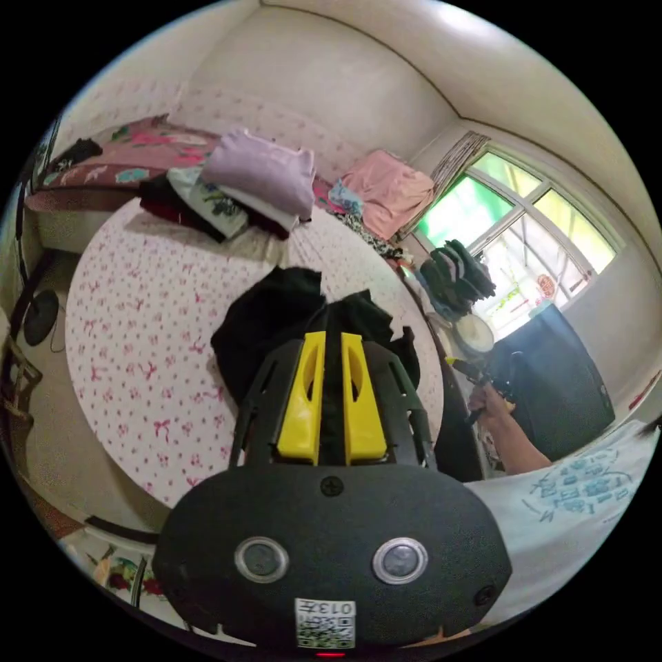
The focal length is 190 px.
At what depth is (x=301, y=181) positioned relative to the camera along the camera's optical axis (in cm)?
43.4

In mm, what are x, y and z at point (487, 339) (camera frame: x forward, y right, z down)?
(1169, 1140, 23)

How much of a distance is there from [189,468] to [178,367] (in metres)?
0.157

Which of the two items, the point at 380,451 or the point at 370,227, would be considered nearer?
the point at 380,451

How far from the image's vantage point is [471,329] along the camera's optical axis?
120.1 cm

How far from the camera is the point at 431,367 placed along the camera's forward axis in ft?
2.531

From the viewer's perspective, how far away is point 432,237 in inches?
80.99

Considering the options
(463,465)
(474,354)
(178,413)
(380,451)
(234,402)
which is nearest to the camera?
(380,451)

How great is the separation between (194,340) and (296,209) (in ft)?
1.389

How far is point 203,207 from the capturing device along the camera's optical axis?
1.104 feet

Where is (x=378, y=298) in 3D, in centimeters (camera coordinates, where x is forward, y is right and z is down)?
(79.3, 18.8, -16.1)

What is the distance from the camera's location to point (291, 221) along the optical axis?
1.658 ft

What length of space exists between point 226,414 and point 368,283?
2.383 ft

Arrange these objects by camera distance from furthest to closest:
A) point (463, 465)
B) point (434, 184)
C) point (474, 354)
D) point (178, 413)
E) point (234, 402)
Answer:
1. point (434, 184)
2. point (474, 354)
3. point (463, 465)
4. point (234, 402)
5. point (178, 413)

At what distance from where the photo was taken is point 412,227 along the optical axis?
6.430ft

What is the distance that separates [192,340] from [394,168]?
2474mm

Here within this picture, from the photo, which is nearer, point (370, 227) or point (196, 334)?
point (196, 334)

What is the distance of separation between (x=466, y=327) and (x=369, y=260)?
85.7 centimetres

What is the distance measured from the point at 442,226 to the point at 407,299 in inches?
68.72

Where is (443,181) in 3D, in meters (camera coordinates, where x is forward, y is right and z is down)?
(1.631, 1.298, -1.831)

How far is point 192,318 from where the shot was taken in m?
0.304

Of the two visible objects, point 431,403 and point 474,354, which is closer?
point 431,403

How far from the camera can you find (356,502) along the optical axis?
4.2cm
